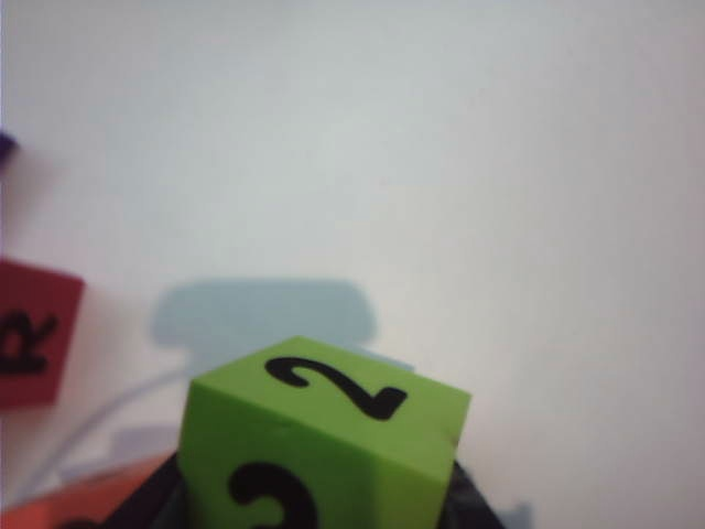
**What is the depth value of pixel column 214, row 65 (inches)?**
8.6 in.

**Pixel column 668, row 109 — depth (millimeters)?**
210 mm.

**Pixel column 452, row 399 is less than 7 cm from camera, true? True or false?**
False.

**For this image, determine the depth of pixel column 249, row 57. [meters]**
0.218 m.

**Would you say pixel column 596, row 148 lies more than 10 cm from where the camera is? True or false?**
True.

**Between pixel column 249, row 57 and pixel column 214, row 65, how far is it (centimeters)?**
1.6 cm.

